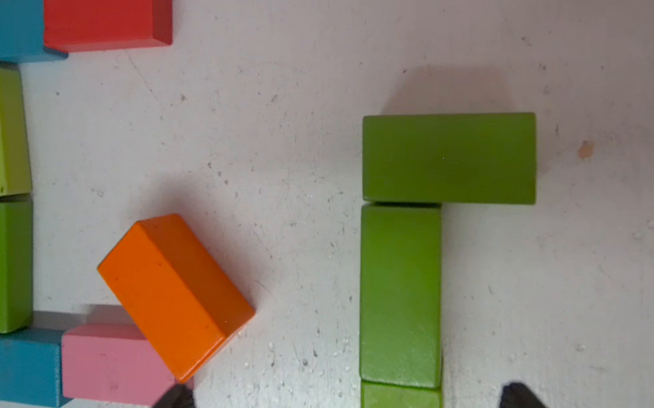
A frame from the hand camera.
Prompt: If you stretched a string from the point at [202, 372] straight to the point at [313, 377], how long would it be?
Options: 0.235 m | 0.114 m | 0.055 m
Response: 0.055 m

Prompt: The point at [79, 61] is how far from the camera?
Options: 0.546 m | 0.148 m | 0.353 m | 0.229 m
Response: 0.229 m

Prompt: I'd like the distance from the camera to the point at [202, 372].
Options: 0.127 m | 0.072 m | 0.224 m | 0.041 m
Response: 0.224 m

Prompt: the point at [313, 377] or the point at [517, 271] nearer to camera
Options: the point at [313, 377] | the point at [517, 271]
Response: the point at [517, 271]

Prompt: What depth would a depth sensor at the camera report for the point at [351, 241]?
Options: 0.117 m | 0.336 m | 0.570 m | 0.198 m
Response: 0.198 m

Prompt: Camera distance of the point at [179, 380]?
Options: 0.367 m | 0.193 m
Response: 0.193 m

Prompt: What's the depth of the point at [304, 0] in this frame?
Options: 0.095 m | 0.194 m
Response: 0.194 m

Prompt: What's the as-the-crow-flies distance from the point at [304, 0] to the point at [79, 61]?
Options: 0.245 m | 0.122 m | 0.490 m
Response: 0.122 m

